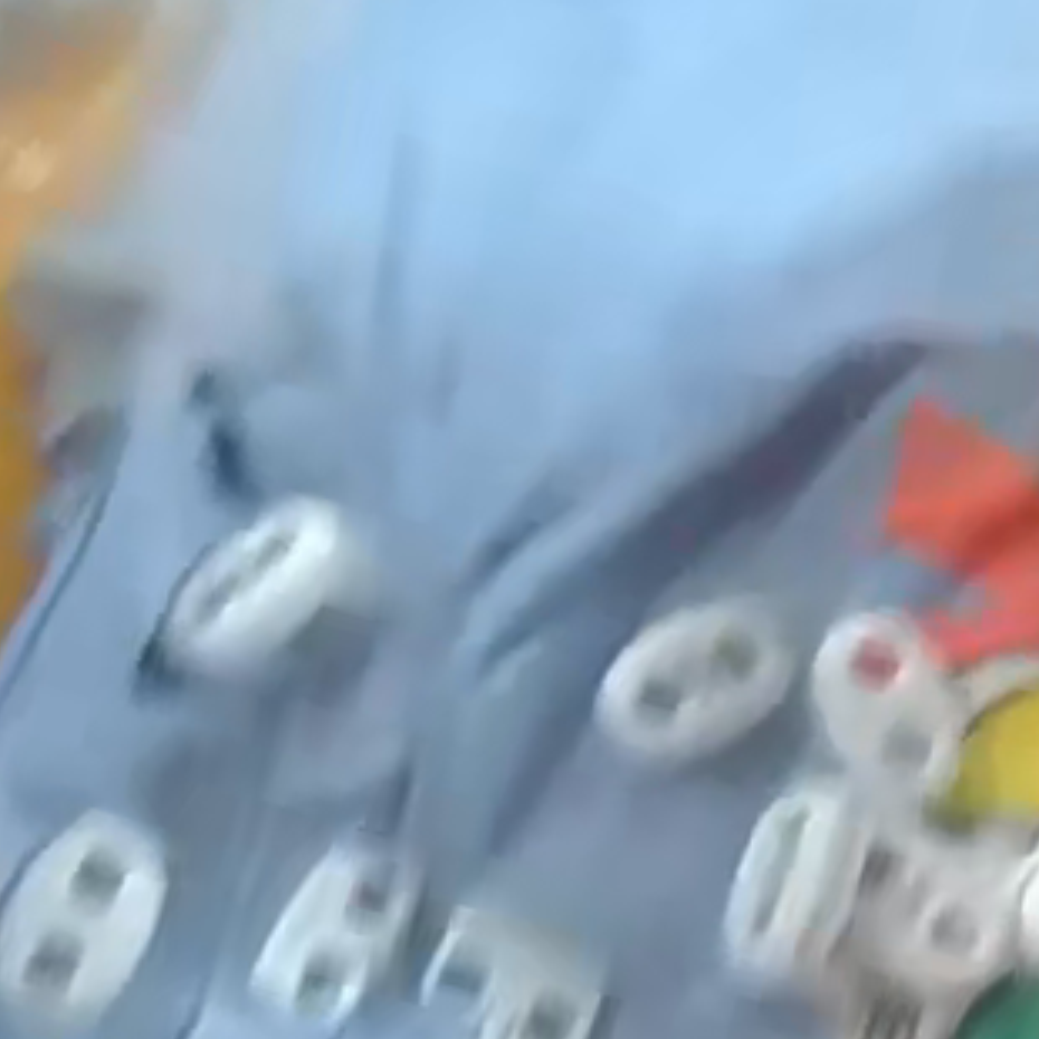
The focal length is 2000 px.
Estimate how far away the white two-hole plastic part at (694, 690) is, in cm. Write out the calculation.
Edge pixels: (599, 729), (785, 636)
True size ≈ 2.3 cm
Apparent size = √((785 - 599)² + (729 - 636)²) = 208 px
Distance from the camera = focal length × true size / apparent size = 2000 × 2.3 / 208 = 22.1 cm
